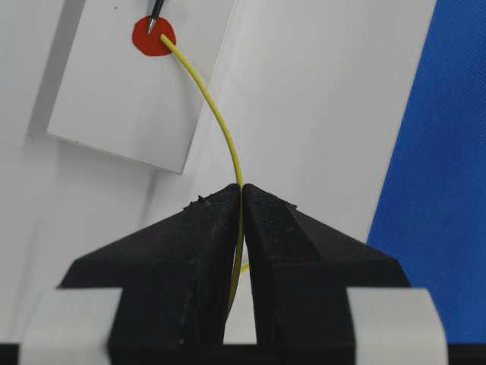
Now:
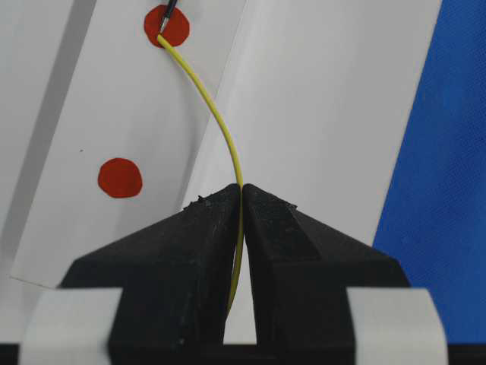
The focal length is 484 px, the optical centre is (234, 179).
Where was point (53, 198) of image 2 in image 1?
[88, 55]
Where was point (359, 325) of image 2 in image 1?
on the gripper
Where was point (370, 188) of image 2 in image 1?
[398, 66]
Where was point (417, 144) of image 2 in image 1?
[445, 24]
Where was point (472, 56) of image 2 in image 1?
out of view
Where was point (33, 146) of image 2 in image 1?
[66, 15]
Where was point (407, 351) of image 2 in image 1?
on the gripper
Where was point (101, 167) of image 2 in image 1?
[135, 25]
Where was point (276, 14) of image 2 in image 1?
out of view
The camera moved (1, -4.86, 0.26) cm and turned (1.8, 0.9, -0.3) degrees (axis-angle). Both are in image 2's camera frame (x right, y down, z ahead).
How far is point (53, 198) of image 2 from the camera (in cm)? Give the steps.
Match in image 1: (88, 55)
Lens distortion: small
Corrected for the turn = (88, 55) rotated by (-1.8, -0.9, 0.3) degrees = (81, 70)
Disparity in y = 70 - 198 = -128 px
Pixels from centre = 70 - 179 = -109 px
Depth = (focal length · move down - pixels from centre · move ahead) / disparity = (484 · (-4.86) - (-109) · 0.26) / (-128) = (-2352.24 - (-28.34)) / (-128) = -2323.9 / (-128) = 18.2 cm
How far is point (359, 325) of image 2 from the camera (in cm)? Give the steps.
Match in image 1: it moves with the camera, so can't triangulate
Depth by eye ≈ 6.5 cm
